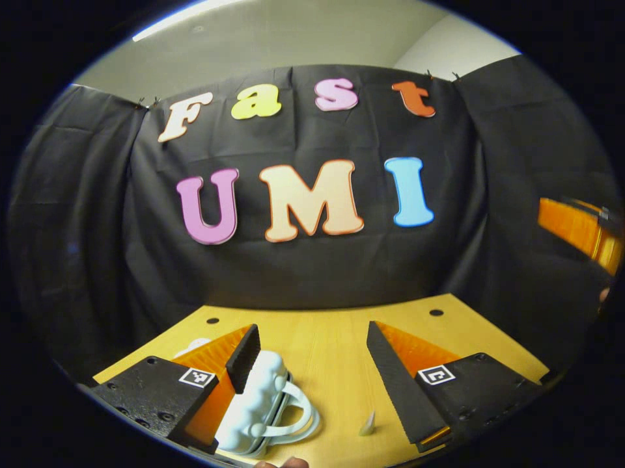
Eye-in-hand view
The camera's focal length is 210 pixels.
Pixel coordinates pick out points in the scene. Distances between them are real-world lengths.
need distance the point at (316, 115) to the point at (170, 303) 1.093 m
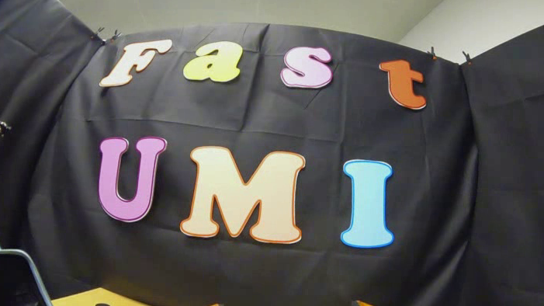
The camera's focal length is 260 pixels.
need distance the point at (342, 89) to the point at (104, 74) 1.026 m
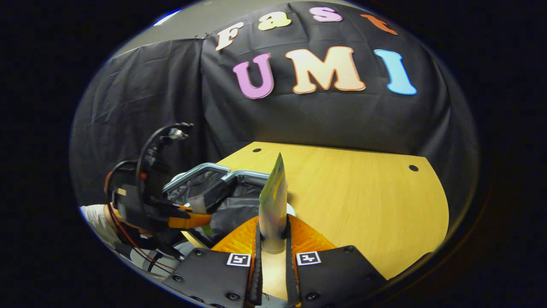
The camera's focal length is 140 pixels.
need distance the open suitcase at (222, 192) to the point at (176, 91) 0.874 m
